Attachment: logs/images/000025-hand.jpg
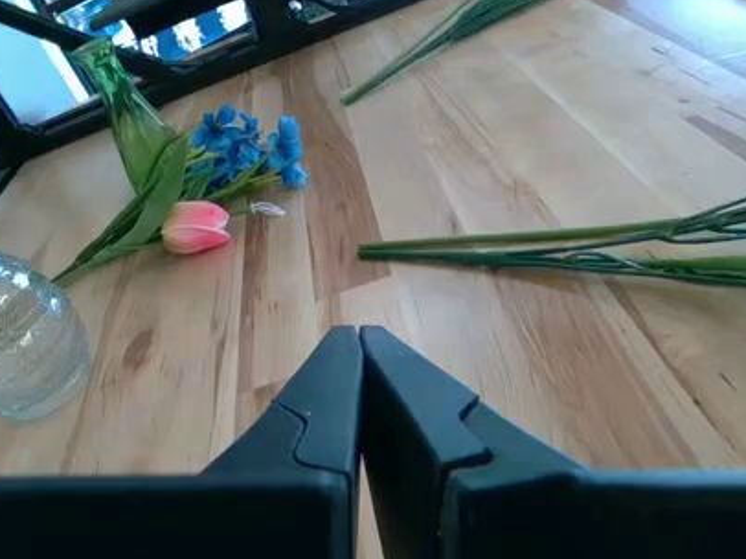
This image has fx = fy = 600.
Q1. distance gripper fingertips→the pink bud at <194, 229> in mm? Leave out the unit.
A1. 300

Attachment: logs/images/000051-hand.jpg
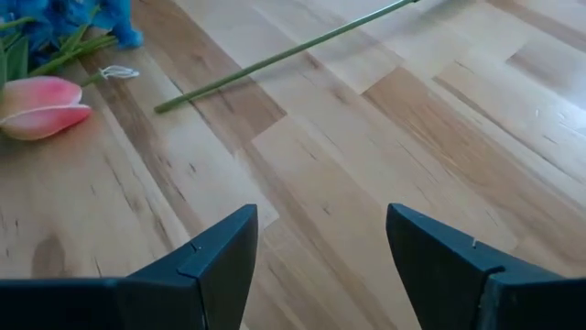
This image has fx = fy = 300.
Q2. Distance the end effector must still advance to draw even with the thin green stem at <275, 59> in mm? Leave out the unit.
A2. 126

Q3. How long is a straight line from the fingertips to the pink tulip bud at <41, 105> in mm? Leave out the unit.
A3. 184

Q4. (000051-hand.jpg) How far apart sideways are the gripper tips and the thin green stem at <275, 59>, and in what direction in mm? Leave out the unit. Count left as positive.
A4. 28

